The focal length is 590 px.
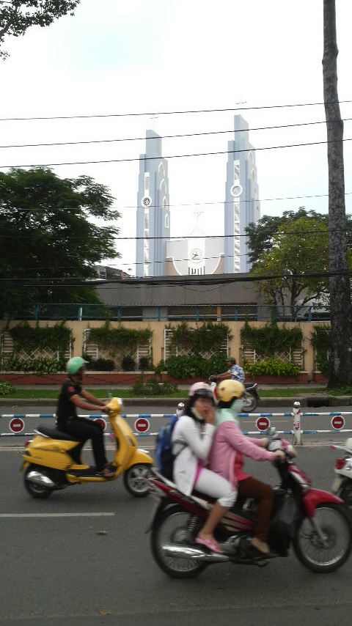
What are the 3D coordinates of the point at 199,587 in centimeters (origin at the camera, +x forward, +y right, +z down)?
(443, 17, 206)

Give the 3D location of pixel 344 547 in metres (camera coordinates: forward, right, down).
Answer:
(4.59, 1.31, 1.83)

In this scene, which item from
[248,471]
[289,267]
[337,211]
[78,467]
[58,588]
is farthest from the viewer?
[289,267]

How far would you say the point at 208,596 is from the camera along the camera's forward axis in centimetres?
427

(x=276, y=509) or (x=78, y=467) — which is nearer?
(x=276, y=509)

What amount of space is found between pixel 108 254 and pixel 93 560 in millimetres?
21704

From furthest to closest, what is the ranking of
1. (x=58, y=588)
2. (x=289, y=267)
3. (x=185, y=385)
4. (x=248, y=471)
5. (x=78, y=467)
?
(x=289, y=267) → (x=185, y=385) → (x=248, y=471) → (x=78, y=467) → (x=58, y=588)

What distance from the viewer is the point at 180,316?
83.7 feet

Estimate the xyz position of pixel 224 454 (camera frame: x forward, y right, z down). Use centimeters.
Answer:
(455, 38, 109)

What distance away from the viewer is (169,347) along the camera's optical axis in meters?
24.8

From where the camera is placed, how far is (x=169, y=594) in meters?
4.29

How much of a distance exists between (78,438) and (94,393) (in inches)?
541

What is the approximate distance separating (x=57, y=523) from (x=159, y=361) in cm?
1860

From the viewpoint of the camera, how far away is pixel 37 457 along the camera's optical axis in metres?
6.79

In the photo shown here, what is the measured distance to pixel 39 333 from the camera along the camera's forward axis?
24.8 meters

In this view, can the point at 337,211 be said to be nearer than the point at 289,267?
Yes

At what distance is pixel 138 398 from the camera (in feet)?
60.4

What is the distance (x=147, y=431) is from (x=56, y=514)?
15.3 feet

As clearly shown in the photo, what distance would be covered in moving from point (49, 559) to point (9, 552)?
428mm

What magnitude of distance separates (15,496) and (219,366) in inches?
689

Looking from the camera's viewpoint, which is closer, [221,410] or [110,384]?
[221,410]

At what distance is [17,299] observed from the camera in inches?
920

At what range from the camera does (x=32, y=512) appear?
21.1 feet
